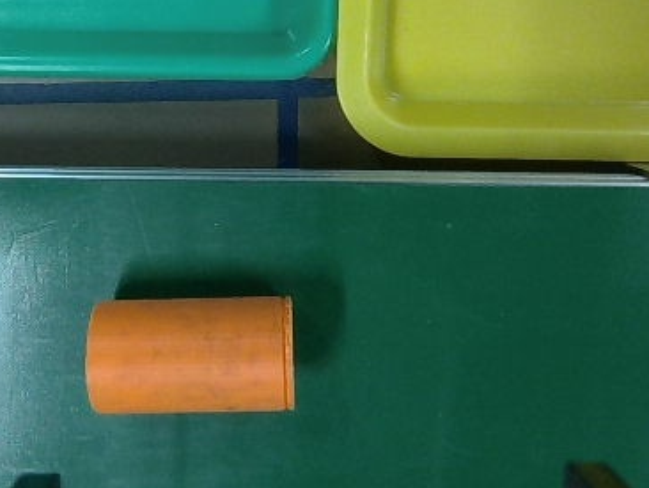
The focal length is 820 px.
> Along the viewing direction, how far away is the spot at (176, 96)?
Approximately 392mm.
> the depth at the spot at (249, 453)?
Approximately 365mm.
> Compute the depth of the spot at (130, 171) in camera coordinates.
Approximately 341mm.
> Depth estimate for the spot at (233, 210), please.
Approximately 338mm.
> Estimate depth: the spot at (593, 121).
Approximately 389mm.
